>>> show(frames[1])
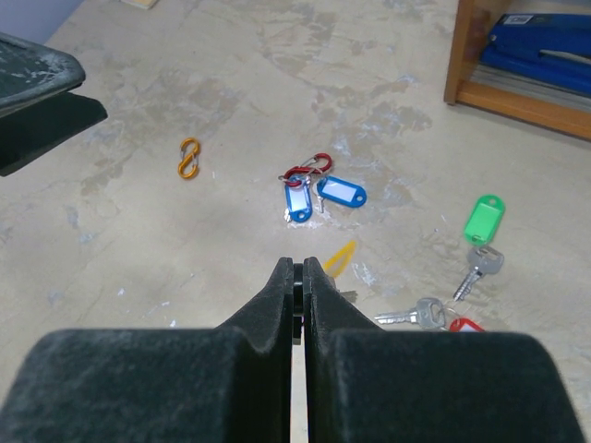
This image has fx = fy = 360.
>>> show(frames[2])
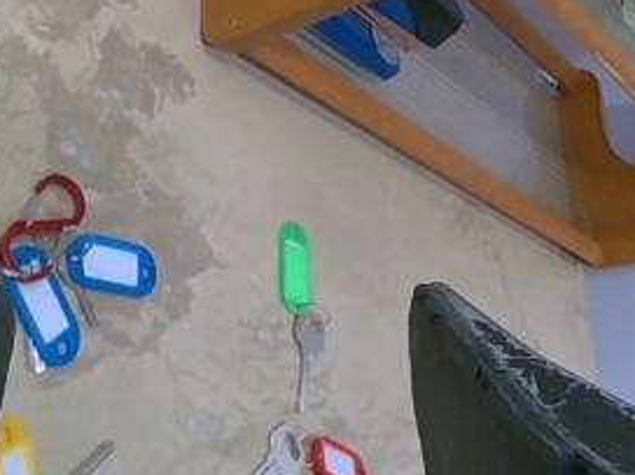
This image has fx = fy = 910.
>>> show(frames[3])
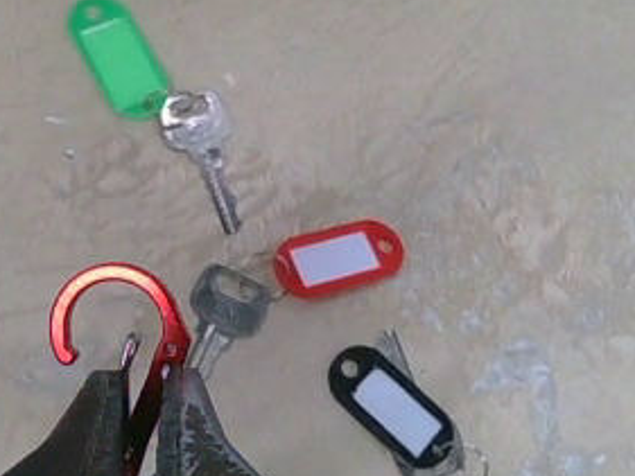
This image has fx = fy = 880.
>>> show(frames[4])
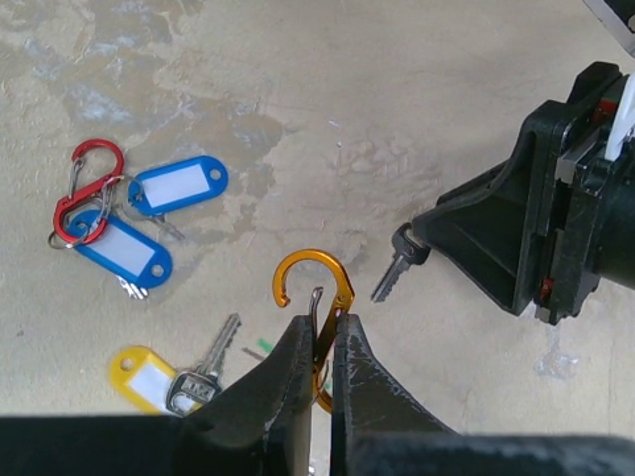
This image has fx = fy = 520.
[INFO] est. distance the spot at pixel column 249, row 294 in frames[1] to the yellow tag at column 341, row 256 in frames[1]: 9.0 cm
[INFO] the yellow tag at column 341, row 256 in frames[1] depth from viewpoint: 32.2 cm
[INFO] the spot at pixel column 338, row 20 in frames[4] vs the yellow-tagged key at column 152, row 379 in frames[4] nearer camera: the yellow-tagged key at column 152, row 379 in frames[4]
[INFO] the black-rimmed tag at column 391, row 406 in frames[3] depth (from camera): 29.6 cm
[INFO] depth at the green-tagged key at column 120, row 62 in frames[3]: 29.4 cm
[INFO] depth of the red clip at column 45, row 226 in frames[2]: 34.3 cm
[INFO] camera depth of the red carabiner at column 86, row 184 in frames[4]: 24.7 cm
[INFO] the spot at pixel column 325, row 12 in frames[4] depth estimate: 30.6 cm
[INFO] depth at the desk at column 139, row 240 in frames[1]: 38.1 cm
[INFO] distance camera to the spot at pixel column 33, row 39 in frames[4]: 25.0 cm
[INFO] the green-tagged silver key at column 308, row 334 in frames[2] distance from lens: 47.9 cm
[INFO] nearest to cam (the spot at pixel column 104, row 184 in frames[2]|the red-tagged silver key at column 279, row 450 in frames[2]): the spot at pixel column 104, row 184 in frames[2]
